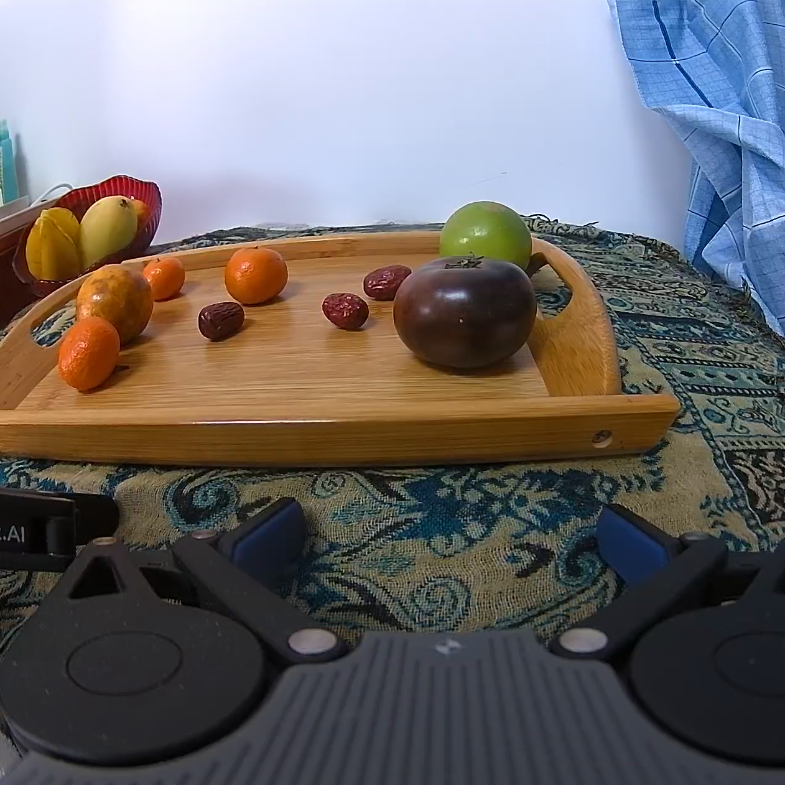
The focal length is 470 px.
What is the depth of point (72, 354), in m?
0.181
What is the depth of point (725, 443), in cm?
18.5
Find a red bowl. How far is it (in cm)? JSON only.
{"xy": [76, 200], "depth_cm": 44.7}
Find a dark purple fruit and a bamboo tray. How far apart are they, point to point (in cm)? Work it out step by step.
Dark purple fruit: at (460, 313), depth ≈ 18.9 cm
Bamboo tray: at (294, 391), depth ≈ 19.9 cm
Difference in the image plane ≈ 8.0 cm
Depth difference = 19.9 − 18.9 = 1.0 cm
Total distance = √(difference in the image plane² + depth difference²) = √(8.0² + 1.0²) = 8.1 cm
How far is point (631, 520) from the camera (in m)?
0.111
